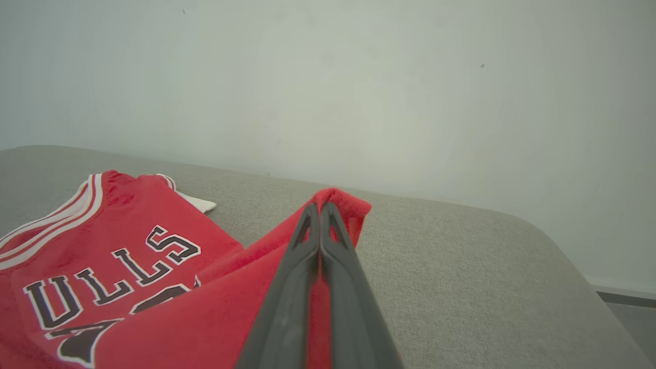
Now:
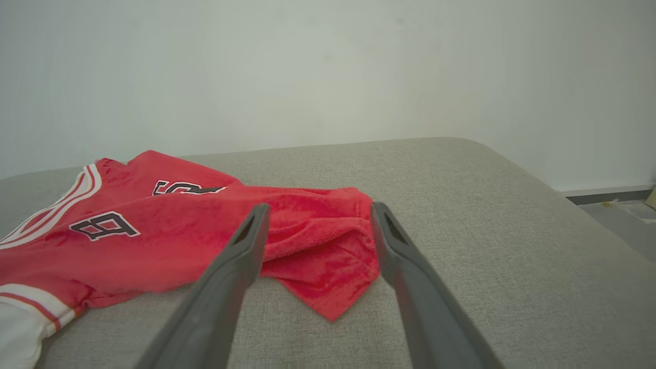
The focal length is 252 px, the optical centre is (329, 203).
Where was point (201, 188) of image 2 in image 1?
[199, 253]
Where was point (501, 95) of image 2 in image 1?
[579, 173]
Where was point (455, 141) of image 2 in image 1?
[515, 226]
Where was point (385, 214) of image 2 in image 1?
moved
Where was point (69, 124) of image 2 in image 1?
[103, 101]
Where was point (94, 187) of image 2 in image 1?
[90, 209]
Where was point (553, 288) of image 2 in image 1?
out of view
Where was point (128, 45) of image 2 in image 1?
[176, 34]
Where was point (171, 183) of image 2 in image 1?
[169, 234]
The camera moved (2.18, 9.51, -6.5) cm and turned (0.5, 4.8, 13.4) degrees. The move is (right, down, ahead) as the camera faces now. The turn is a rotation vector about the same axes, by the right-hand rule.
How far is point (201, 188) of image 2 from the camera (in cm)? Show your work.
In image 1: (199, 253)
Lens distortion: small
Corrected for the turn = (199, 253) rotated by (-0.5, -4.8, -13.4) degrees = (187, 290)
Shift in y = 290 - 188 = 102 px
Pixels from centre = 290 - 203 = 87 px
Depth = (focal length × move down - pixels from centre × move ahead) / shift = (252 × 9.51 - 87 × (-6.5)) / 102 = (2396.52 - (-565.5)) / 102 = 2962.02 / 102 = 29.0 cm
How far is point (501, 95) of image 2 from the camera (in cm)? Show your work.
In image 1: (579, 173)
Lens distortion: too large to triangulate
Estimated depth ≈ 61.4 cm
